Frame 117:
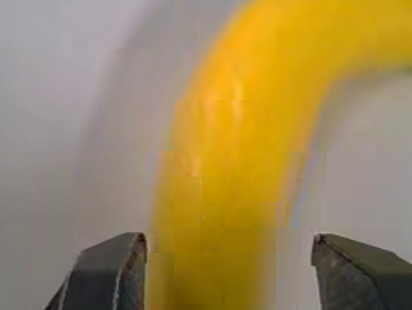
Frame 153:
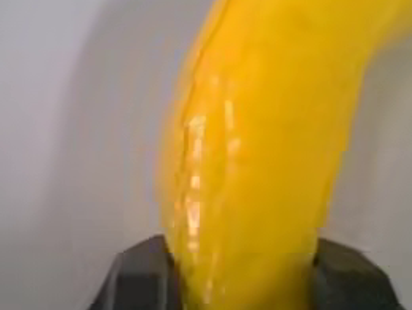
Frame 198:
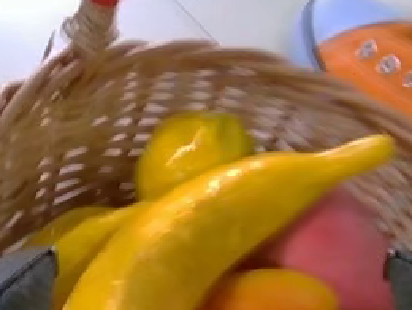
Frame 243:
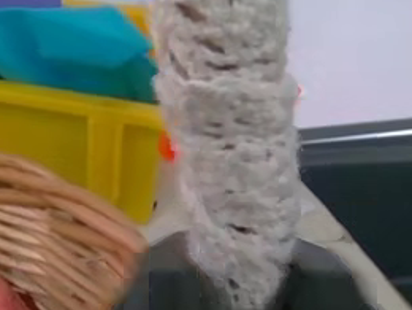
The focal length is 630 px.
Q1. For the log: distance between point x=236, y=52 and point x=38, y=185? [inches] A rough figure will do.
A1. I get 6 inches.

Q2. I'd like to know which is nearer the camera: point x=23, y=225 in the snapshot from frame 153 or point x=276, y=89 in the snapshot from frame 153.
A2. Point x=276, y=89 in the snapshot from frame 153 is closest.

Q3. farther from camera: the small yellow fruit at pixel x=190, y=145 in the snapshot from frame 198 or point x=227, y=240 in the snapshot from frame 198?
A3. The small yellow fruit at pixel x=190, y=145 in the snapshot from frame 198 is the farther one.

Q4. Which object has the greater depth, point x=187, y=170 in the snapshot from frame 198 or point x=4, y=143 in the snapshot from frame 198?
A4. Probably point x=187, y=170 in the snapshot from frame 198.

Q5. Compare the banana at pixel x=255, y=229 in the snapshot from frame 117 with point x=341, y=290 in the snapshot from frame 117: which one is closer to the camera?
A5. Point x=341, y=290 in the snapshot from frame 117 is nearer the lens.

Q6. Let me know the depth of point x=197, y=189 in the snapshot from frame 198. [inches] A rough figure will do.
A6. 8 inches or so.

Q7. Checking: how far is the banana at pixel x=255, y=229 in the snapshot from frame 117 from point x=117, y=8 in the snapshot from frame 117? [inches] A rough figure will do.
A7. Around 3 inches.

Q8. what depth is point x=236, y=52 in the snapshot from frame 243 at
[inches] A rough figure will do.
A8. Estimated at 3 inches.

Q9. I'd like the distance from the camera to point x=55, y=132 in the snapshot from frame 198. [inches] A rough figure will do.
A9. Approximately 9 inches.

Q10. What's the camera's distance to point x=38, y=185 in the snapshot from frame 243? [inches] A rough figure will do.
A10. It's about 8 inches away.

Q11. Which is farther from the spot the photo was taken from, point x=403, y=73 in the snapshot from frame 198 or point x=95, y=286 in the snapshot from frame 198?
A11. Point x=403, y=73 in the snapshot from frame 198.

